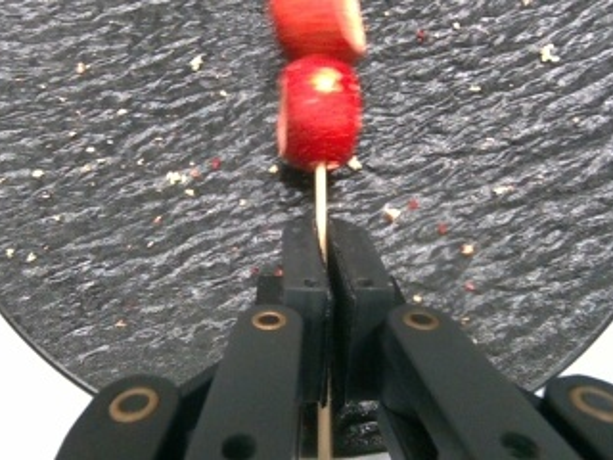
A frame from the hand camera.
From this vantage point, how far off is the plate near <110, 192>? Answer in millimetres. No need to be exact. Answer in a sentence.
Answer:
The distance from the camera to the plate near <110, 192> is 114 mm.
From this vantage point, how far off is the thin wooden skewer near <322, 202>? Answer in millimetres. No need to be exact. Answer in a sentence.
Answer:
The distance from the camera to the thin wooden skewer near <322, 202> is 112 mm.
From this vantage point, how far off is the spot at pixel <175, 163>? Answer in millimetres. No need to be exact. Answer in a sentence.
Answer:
The distance from the camera to the spot at pixel <175, 163> is 119 mm.
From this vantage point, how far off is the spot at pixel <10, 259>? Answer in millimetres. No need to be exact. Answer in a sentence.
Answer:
The distance from the camera to the spot at pixel <10, 259> is 99 mm.
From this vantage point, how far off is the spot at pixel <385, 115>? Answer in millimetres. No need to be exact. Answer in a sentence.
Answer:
The distance from the camera to the spot at pixel <385, 115> is 129 mm.
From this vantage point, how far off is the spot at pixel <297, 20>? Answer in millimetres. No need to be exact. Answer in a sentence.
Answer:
The distance from the camera to the spot at pixel <297, 20> is 115 mm.
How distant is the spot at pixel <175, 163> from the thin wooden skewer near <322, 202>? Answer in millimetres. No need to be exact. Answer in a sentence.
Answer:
The Euclidean distance from the thin wooden skewer near <322, 202> to the spot at pixel <175, 163> measures 45 mm.
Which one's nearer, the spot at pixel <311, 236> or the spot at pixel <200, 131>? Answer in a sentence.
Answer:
Depth-wise, of the spot at pixel <311, 236> and the spot at pixel <200, 131>, the nearer is the spot at pixel <311, 236>.
